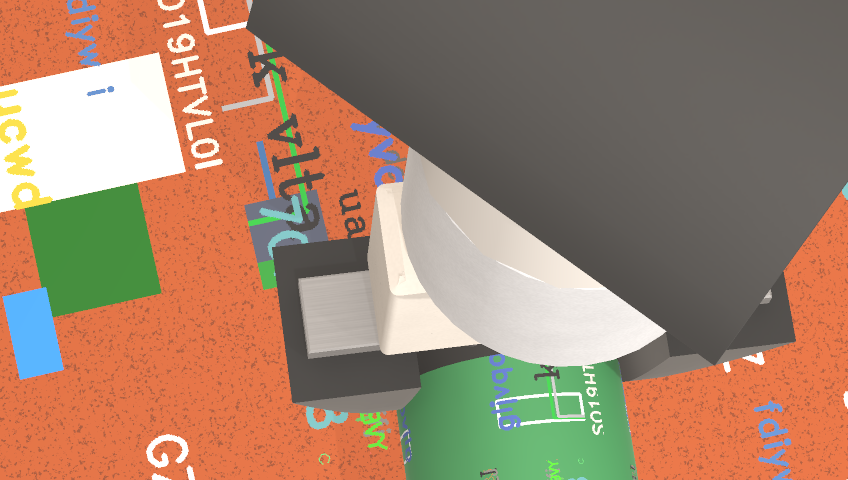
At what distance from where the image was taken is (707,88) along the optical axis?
20.63 inches

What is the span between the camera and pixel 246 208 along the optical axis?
3.413 feet

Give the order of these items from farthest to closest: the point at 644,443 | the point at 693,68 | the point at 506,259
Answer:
the point at 644,443 > the point at 506,259 > the point at 693,68

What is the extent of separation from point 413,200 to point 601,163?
0.435 feet

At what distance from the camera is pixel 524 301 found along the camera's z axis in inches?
25.46

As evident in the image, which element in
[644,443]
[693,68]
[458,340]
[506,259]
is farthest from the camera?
[644,443]

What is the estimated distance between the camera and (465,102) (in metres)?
0.54

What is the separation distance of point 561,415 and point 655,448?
0.22 meters

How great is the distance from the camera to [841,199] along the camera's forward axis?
104.8 cm

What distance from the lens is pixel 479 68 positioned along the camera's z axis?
53.7 centimetres

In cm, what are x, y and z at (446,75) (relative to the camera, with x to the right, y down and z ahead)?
(0.4, -2.8, 54.0)

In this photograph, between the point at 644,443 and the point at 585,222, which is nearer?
the point at 585,222

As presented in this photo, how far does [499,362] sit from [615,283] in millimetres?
256

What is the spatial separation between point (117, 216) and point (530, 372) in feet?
0.87

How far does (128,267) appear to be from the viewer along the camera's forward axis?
103.4cm

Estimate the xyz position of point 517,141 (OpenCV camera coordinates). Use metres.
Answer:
(0.016, -0.017, 0.541)

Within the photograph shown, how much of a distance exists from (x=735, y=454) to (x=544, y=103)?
1.670 ft

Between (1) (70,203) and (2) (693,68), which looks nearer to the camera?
(2) (693,68)

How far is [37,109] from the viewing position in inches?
41.13

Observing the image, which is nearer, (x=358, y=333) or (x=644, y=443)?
(x=358, y=333)

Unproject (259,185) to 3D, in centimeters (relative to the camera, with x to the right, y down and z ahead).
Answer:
(-5.4, -1.8, 104.2)

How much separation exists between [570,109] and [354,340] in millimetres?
226

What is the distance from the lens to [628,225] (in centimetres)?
53.9
